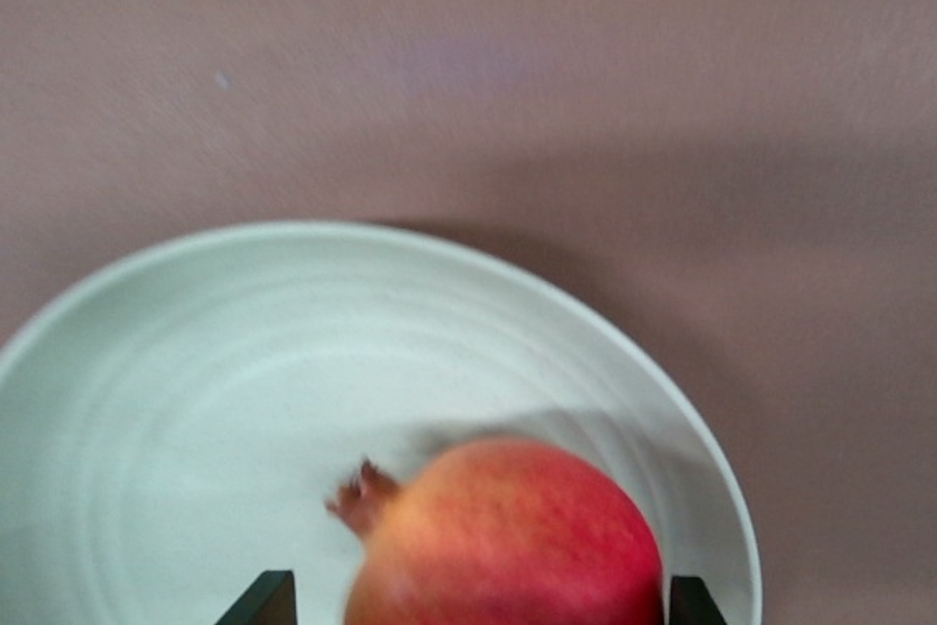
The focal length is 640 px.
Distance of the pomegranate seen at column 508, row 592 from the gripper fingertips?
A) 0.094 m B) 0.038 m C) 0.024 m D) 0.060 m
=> B
